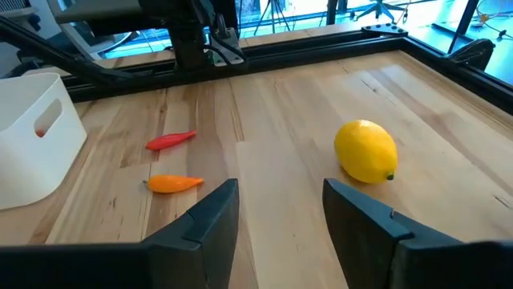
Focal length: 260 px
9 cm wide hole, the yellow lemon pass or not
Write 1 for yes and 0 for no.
1
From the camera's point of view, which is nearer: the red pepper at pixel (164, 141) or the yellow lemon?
The yellow lemon
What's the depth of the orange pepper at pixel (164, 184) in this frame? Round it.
25 cm
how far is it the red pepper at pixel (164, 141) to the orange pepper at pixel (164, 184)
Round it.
7 cm
